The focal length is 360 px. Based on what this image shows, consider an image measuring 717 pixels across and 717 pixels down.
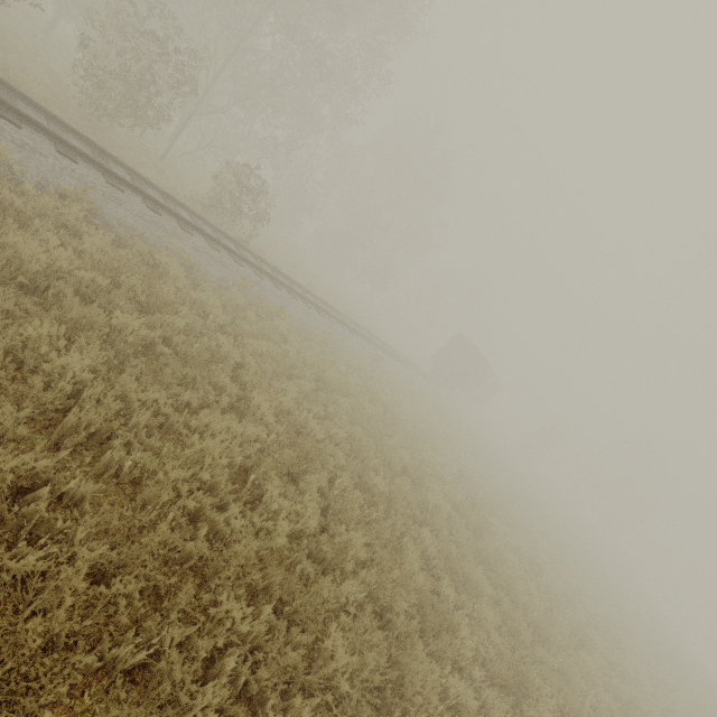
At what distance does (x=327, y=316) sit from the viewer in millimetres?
17078

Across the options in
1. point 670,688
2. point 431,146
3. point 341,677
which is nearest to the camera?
point 341,677

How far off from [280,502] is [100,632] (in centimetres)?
235

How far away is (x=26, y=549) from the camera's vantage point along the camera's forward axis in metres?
2.74

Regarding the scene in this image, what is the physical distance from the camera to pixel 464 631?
576cm

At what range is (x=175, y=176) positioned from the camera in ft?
55.7

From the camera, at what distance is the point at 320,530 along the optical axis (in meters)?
5.90

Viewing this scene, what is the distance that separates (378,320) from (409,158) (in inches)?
664

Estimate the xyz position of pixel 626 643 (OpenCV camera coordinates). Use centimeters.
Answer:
(1082, 1149, 1445)

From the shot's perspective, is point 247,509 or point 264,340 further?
point 264,340

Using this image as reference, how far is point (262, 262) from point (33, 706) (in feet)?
46.7

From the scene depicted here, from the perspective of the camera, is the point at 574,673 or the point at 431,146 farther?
the point at 431,146

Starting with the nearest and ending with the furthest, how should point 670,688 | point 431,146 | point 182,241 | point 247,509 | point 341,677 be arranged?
point 341,677
point 247,509
point 182,241
point 670,688
point 431,146

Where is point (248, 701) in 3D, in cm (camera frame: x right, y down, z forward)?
(-101, 314, 328)

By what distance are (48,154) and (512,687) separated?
13.2 metres

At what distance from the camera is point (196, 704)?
2703mm

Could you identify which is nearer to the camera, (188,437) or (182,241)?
(188,437)

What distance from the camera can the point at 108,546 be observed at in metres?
3.00

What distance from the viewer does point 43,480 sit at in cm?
325

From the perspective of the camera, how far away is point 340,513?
6.14m
